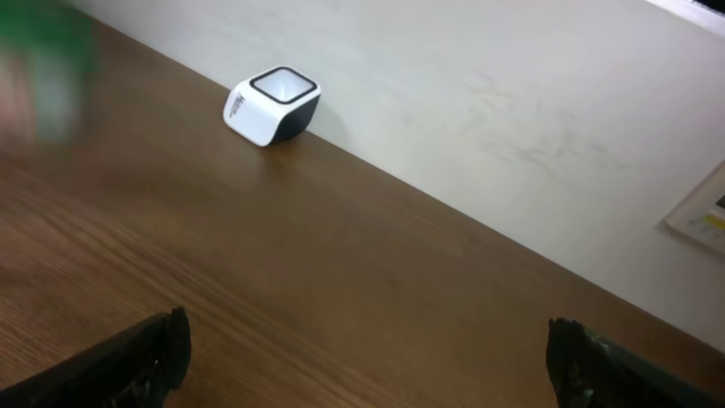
* **the pale wall @ x=454, y=68 range from camera:** 55.7 cm
* **estimated depth of the point at x=198, y=132:** 48.8 cm
* **the point at x=127, y=112 z distance from camera:** 45.6 cm
* **depth reading for the point at x=78, y=48:** 54.5 cm
* **the point at x=329, y=297 vs the point at x=348, y=156 farther:** The point at x=348, y=156
